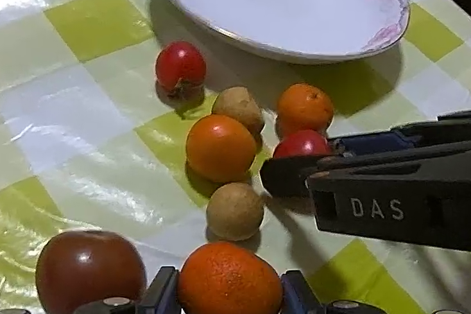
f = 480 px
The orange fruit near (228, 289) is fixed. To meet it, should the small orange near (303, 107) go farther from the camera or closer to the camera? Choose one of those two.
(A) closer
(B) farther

(A)

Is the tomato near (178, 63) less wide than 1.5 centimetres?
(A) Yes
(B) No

(B)

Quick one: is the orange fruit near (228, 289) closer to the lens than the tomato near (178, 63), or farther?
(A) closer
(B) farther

(A)

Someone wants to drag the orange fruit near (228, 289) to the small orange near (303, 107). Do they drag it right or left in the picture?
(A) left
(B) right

(B)

